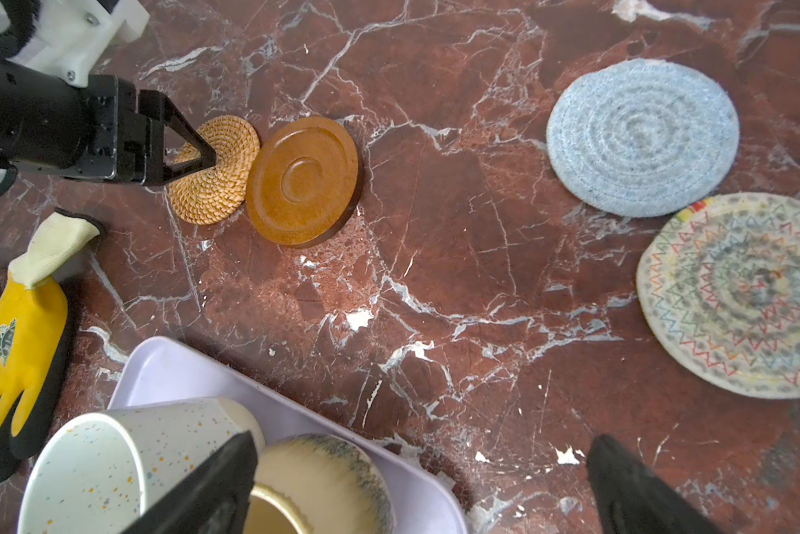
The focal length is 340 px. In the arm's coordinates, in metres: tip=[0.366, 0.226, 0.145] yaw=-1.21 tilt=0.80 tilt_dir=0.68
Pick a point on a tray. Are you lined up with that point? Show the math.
Tray: at (169, 371)
Spot straight below the gripper: (477, 399)
Offset right in the picture ≈ -0.259 m
Offset up in the picture ≈ 0.014 m
Picture right, in the arm's axes = (cos(yaw), sin(yaw)) = (cos(-1.21), sin(-1.21)) = (0.353, -0.936)
Picture up, in the arm's axes = (-sin(yaw), cos(yaw)) = (0.936, 0.353)
Move = offset right × picture right + offset up × picture up = -0.259 × (0.353, -0.936) + 0.014 × (0.936, 0.353) = (-0.078, 0.247) m
New position = tip + move = (0.366, 0.226) + (-0.078, 0.247) = (0.288, 0.473) m
Distance to move = √((-0.078)² + 0.247²) = 0.259 m
Lined up (within 0.02 m)? 0.259 ≥ 0.02, so no
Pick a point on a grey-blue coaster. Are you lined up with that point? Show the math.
Grey-blue coaster: at (645, 129)
Spot straight below the gripper: (477, 399)
Offset right in the picture ≈ 0.118 m
Offset up in the picture ≈ 0.157 m
Picture right, in the arm's axes = (cos(yaw), sin(yaw)) = (cos(-1.21), sin(-1.21)) = (0.353, -0.936)
Picture up, in the arm's axes = (-sin(yaw), cos(yaw)) = (0.936, 0.353)
Move = offset right × picture right + offset up × picture up = 0.118 × (0.353, -0.936) + 0.157 × (0.936, 0.353) = (0.189, -0.055) m
New position = tip + move = (0.366, 0.226) + (0.189, -0.055) = (0.555, 0.171) m
Distance to move = √(0.189² + (-0.055)²) = 0.197 m
Lined up (within 0.02 m)? 0.197 ≥ 0.02, so no
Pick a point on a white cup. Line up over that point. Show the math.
White cup: at (113, 461)
Spot straight below the gripper: (477, 399)
Offset right in the picture ≈ -0.223 m
Offset up in the picture ≈ -0.035 m
Picture right, in the arm's axes = (cos(yaw), sin(yaw)) = (cos(-1.21), sin(-1.21)) = (0.353, -0.936)
Picture up, in the arm's axes = (-sin(yaw), cos(yaw)) = (0.936, 0.353)
Move = offset right × picture right + offset up × picture up = -0.223 × (0.353, -0.936) + (-0.035) × (0.936, 0.353) = (-0.111, 0.196) m
New position = tip + move = (0.366, 0.226) + (-0.111, 0.196) = (0.255, 0.422) m
Distance to move = √((-0.111)² + 0.196²) = 0.225 m
Already lined up (within 0.02 m)? 0.225 ≥ 0.02, so no
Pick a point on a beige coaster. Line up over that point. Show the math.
Beige coaster: at (206, 196)
Spot straight below the gripper: (477, 399)
Offset right in the picture ≈ -0.241 m
Offset up in the picture ≈ 0.161 m
Picture right, in the arm's axes = (cos(yaw), sin(yaw)) = (cos(-1.21), sin(-1.21)) = (0.353, -0.936)
Picture up, in the arm's axes = (-sin(yaw), cos(yaw)) = (0.936, 0.353)
Move = offset right × picture right + offset up × picture up = -0.241 × (0.353, -0.936) + 0.161 × (0.936, 0.353) = (0.066, 0.282) m
New position = tip + move = (0.366, 0.226) + (0.066, 0.282) = (0.432, 0.508) m
Distance to move = √(0.066² + 0.282²) = 0.290 m
Already lined up (within 0.02 m)? 0.290 ≥ 0.02, so no
